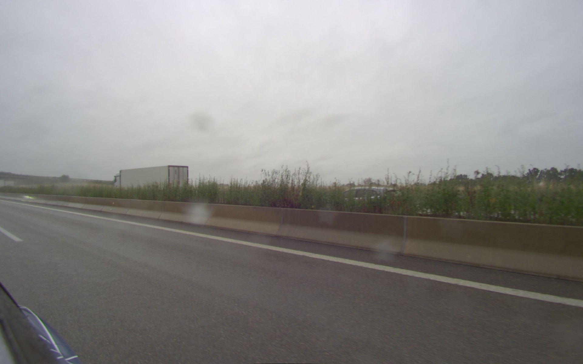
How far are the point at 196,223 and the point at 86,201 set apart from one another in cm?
1318

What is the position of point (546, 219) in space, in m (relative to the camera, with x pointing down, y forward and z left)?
(0.69, 5.63, -4.82)

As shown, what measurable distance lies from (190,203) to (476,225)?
1079cm

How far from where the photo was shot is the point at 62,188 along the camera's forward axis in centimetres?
2585

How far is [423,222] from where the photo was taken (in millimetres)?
6167

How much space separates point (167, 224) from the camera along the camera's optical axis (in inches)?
466

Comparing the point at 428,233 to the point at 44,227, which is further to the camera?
the point at 44,227

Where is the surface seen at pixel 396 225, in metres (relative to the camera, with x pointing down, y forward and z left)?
(0.94, 6.51, -2.35)

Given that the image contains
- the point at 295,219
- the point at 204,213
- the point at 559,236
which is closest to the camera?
the point at 559,236

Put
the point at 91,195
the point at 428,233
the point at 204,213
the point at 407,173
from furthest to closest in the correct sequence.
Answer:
1. the point at 91,195
2. the point at 204,213
3. the point at 407,173
4. the point at 428,233

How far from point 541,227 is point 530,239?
11.0 inches

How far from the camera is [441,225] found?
5.91 metres

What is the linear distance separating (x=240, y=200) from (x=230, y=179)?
109 centimetres

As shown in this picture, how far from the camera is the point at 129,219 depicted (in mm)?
13806

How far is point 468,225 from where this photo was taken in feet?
18.7

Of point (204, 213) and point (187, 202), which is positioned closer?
point (204, 213)

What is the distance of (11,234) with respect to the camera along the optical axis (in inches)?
384

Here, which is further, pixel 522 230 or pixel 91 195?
pixel 91 195

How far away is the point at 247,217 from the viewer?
31.5 feet

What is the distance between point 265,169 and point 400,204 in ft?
15.3

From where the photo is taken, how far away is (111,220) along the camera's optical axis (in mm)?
13891

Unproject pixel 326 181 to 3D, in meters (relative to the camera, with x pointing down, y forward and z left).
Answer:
(0.00, 8.75, -1.15)

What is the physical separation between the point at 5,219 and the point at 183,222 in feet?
33.0
